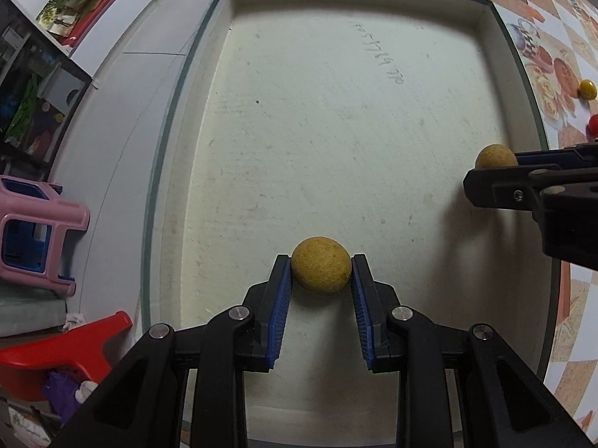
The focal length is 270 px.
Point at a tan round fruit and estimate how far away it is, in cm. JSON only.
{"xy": [321, 265], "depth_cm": 10.8}
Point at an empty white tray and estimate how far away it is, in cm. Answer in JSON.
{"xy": [214, 41], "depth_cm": 14.8}
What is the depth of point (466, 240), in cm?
13.3
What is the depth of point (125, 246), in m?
0.709
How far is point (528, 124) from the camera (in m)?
0.136
